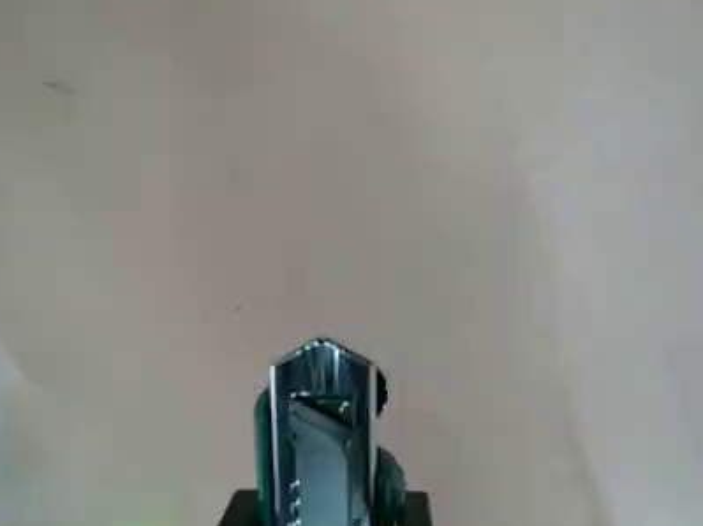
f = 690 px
What is the Euclidean distance between the spot at pixel (661, 342) and the spot at pixel (307, 25)?
1. 66.6 centimeters
2. 34.4 centimeters
2
Please tell me the depth of the spot at pixel (307, 25) as seen from the camera.
1. 66.7 centimeters
2. 42.3 centimeters
2
How far off is the spot at pixel (71, 428) from whoever took this picture?
1. 62.2 centimeters
2. 124.7 centimeters
1
How much farther into the scene does the spot at pixel (242, 428) lie than the spot at pixel (649, 129)?
1. 16.9 centimeters
2. 35.6 centimeters
3. 8.0 centimeters
1
Please compute the straight-line distance between the spot at pixel (71, 428) and the spot at pixel (425, 357).
1. 33.5 centimeters
2. 67.5 centimeters
3. 136.2 centimeters
4. 274.9 centimeters
1
